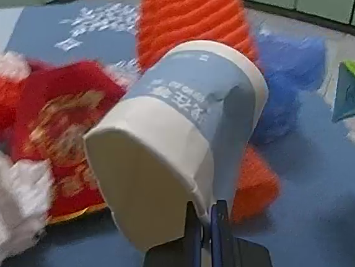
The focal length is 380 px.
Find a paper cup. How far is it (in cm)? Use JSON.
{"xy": [177, 138], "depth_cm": 10.8}
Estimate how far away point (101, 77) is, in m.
0.201
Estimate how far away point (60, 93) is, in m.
0.188
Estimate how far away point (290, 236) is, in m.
0.217
